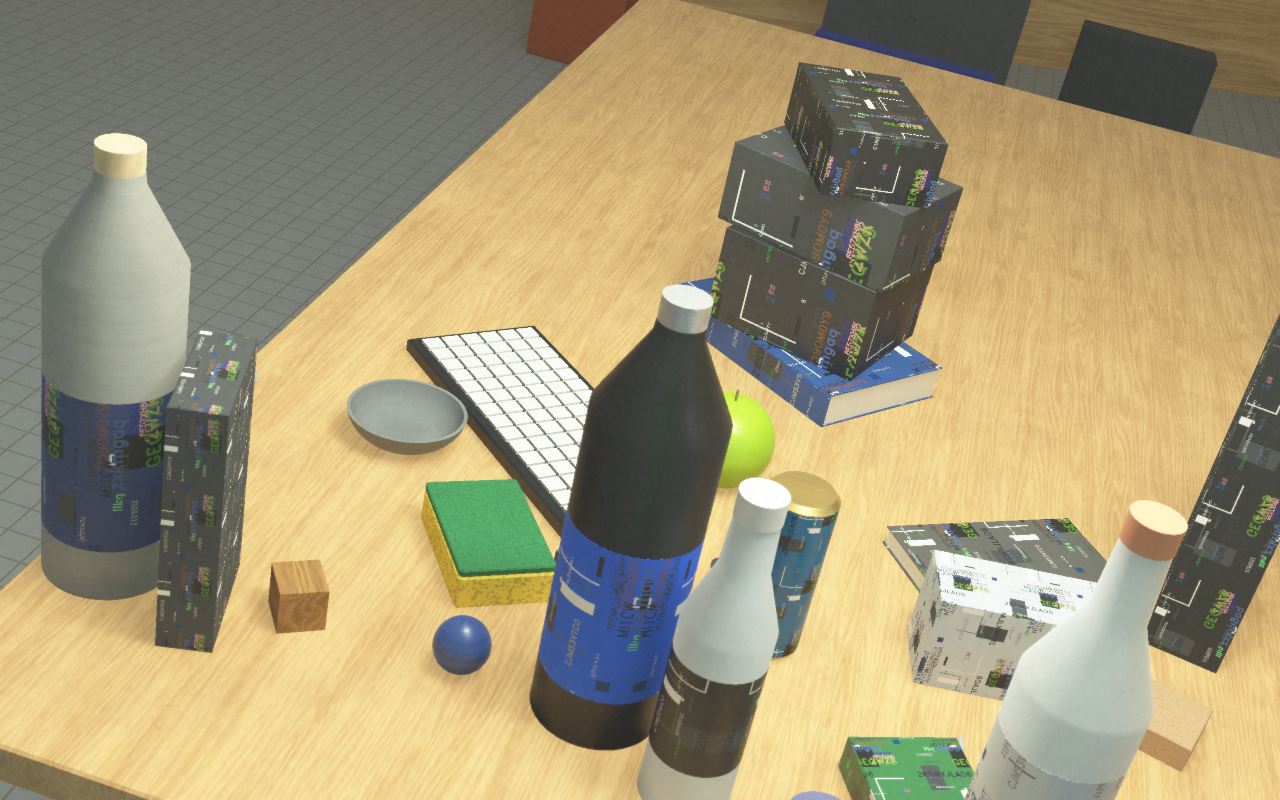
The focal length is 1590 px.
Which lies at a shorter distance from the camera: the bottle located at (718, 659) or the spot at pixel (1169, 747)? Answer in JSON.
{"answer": "bottle located at (718, 659)"}
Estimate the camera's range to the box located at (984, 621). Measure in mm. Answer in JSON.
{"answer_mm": 1121}
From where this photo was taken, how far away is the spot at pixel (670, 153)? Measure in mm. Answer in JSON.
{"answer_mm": 1975}
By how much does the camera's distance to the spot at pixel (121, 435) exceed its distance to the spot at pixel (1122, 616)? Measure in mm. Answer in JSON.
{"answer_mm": 169}
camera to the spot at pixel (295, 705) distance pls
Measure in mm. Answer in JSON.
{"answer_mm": 1012}
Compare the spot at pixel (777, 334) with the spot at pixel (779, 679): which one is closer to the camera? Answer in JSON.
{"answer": "spot at pixel (779, 679)"}
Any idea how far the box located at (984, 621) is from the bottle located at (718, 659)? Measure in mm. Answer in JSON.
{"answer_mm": 280}
